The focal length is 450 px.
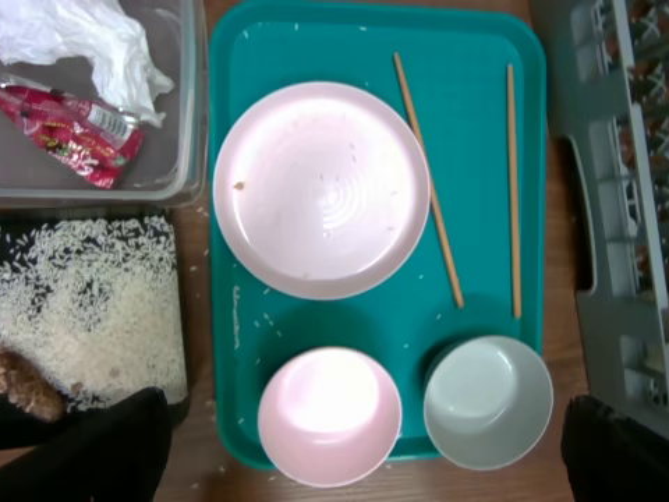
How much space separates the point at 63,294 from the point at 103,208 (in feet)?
0.27

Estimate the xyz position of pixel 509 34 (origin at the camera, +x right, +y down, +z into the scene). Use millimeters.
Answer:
(162, -201, 406)

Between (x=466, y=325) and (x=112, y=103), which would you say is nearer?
(x=112, y=103)

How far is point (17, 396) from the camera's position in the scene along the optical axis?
0.38 meters

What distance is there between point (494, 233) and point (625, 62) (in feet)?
0.57

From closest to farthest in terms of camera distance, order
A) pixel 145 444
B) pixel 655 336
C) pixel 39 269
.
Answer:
pixel 145 444 < pixel 655 336 < pixel 39 269

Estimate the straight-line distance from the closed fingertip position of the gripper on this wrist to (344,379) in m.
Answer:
0.32

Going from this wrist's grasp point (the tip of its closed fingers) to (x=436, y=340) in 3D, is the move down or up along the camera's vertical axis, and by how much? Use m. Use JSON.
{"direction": "down", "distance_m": 0.052}

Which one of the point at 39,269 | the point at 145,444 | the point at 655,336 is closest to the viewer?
the point at 145,444

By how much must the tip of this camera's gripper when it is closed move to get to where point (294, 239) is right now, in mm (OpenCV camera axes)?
(-41, -45, 315)

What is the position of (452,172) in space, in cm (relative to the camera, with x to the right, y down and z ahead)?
(11.1, -7.4, 41.9)

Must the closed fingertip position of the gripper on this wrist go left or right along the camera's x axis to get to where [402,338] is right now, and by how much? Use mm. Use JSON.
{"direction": "right", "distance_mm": 58}

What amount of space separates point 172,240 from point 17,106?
14.6 centimetres

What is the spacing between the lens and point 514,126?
418 millimetres

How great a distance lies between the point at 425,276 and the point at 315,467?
0.19 meters

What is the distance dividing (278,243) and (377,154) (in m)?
0.12

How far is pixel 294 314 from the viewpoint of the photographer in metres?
0.42

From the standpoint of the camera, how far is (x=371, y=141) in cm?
40.7

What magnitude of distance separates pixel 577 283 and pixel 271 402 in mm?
315

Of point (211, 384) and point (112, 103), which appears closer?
point (112, 103)

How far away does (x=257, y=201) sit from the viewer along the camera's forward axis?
1.334ft

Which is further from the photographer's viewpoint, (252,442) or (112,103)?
(252,442)

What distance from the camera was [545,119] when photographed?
1.345 feet

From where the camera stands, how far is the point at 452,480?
0.44 m

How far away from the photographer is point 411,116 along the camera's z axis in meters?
0.41

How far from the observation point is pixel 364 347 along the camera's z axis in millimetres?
422

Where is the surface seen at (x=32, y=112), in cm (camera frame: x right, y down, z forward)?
(-22.5, -10.4, 35.5)
